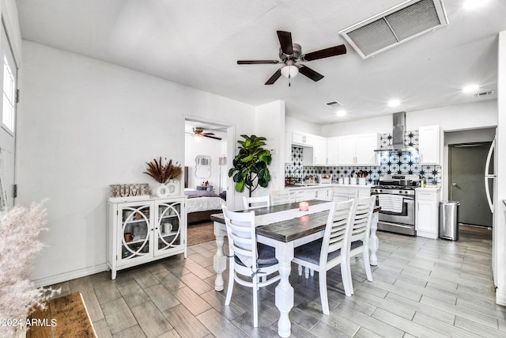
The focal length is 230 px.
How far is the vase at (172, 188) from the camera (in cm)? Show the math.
Edge pixels: (173, 180), (173, 195)
Real size ~ 22.5 cm
Size in the image = 195 - 180 = 15 px
Depth = focal length * real size / size in the image = 230 * 22.5 / 15 = 345.0 cm
